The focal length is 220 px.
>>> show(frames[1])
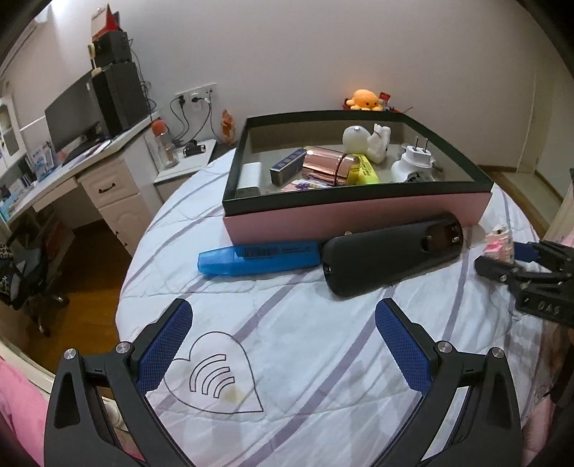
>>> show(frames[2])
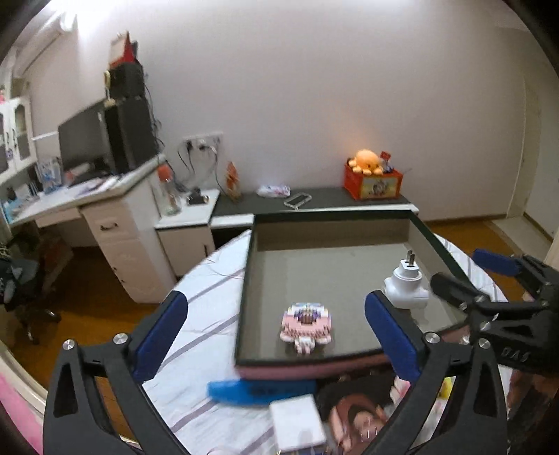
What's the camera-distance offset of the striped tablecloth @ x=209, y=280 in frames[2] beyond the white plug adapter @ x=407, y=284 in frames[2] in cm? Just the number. 9.7
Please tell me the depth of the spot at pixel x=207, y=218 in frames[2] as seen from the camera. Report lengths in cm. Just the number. 100.8
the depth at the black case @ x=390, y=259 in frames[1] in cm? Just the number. 15.2
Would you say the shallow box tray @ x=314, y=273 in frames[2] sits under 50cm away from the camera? yes
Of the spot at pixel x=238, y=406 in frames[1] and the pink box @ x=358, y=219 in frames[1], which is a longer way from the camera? pink box @ x=358, y=219 in frames[1]
